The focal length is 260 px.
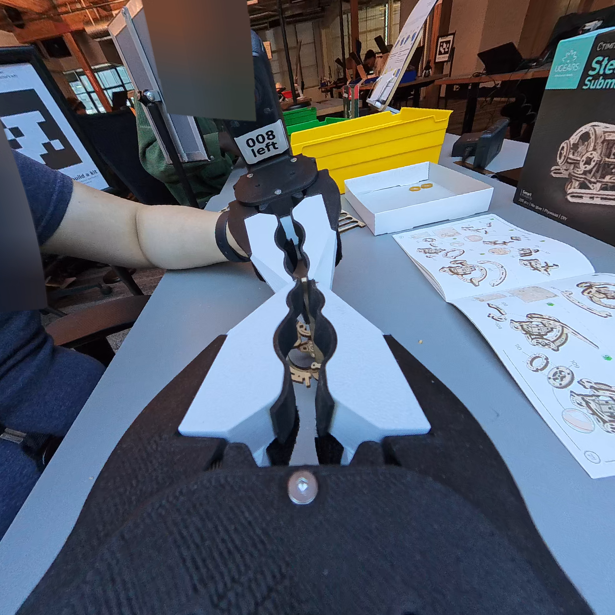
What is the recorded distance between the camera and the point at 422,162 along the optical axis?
488 mm

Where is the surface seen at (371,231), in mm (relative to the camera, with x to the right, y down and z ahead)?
(96, -114, 389)

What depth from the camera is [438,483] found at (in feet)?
0.165

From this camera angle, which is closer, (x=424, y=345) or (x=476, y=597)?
(x=476, y=597)

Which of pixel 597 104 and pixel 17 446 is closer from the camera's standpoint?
pixel 17 446

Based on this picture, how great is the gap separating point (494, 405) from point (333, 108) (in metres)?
1.973

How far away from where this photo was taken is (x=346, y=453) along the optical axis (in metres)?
0.163

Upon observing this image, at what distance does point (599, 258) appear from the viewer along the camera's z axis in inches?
10.28

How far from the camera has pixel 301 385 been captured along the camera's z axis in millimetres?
210

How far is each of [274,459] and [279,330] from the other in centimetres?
11.9

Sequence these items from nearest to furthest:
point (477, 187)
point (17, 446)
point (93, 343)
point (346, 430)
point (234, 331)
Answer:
point (346, 430)
point (234, 331)
point (17, 446)
point (477, 187)
point (93, 343)

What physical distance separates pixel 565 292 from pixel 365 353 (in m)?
0.244

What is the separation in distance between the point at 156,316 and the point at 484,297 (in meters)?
0.361

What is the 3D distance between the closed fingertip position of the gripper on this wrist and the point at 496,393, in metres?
0.153

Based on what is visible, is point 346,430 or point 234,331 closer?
point 346,430

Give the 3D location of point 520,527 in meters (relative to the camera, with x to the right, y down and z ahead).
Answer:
(0.040, 0.041, 0.048)

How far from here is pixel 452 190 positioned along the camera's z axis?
0.444 m

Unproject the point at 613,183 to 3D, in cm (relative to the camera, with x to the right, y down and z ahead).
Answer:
(30.3, -12.3, 25.5)

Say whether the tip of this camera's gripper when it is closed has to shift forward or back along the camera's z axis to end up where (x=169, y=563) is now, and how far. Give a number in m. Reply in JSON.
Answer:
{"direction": "back", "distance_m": 0.112}

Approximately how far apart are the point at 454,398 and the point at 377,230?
1.095 ft

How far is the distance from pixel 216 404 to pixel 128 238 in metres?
0.411

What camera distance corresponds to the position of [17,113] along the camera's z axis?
0.565 metres

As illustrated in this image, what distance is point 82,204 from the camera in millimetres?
336

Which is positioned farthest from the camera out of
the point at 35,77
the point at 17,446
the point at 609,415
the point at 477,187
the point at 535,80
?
the point at 535,80

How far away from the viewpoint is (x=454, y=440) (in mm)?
62

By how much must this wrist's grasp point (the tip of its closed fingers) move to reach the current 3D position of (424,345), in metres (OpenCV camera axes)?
(0.101, 0.045, 0.066)

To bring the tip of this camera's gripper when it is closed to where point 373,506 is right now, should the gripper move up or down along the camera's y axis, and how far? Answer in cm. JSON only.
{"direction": "down", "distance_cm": 5.0}
